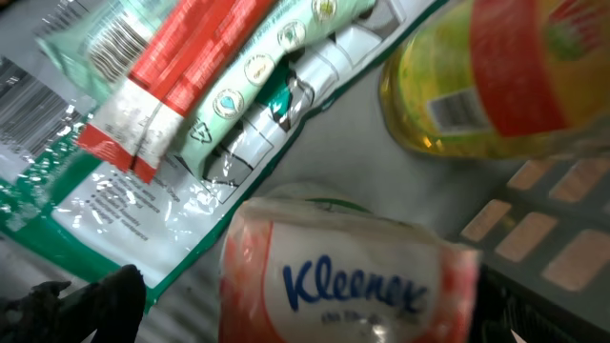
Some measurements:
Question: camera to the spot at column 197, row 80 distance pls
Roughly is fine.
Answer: around 119 mm

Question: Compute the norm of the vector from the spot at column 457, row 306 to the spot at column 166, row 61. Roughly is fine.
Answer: around 120 mm

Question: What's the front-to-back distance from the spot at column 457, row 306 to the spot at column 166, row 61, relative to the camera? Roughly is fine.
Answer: around 55 mm

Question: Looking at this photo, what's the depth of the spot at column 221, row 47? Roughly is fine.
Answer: around 118 mm

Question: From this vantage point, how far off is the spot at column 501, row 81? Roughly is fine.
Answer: around 85 mm

